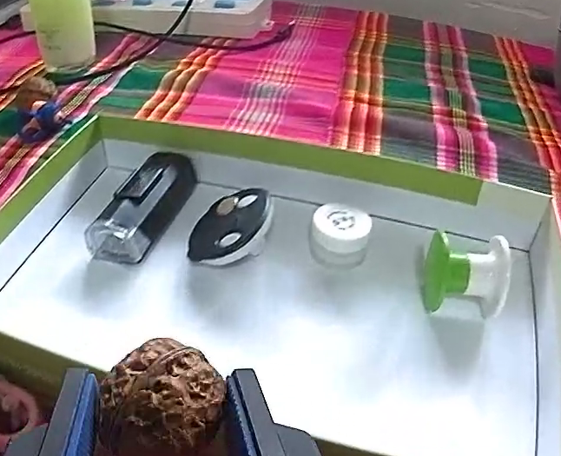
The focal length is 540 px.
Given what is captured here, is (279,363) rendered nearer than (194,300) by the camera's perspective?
Yes

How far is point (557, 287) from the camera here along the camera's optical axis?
0.670 feet

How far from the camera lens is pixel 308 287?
0.752ft

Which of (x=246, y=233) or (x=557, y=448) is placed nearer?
(x=557, y=448)

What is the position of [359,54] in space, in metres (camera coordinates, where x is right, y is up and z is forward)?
(0.071, 0.144, 0.433)

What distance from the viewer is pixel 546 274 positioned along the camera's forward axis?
0.220 meters

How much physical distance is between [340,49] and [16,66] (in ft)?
0.933

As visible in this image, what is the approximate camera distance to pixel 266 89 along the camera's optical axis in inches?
14.52

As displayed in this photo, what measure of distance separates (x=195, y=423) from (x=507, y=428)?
13.5 cm

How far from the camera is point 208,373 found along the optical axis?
111mm

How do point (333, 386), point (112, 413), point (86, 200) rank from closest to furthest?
1. point (112, 413)
2. point (333, 386)
3. point (86, 200)

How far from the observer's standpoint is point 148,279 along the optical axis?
0.751 feet

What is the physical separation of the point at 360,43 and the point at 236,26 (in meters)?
0.110

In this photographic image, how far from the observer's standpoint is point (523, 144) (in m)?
0.336

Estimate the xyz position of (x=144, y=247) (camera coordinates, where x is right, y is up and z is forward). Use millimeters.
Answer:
(-60, -8, 230)

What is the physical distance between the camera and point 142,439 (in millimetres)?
99

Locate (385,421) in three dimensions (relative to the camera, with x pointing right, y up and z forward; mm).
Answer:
(40, -68, 183)

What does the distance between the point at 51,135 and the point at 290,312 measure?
8.00 inches

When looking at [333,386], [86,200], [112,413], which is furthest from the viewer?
[86,200]

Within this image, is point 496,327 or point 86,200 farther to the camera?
point 86,200

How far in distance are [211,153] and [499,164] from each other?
0.583ft

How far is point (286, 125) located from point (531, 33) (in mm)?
414

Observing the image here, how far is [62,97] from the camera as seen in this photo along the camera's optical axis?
0.364 metres
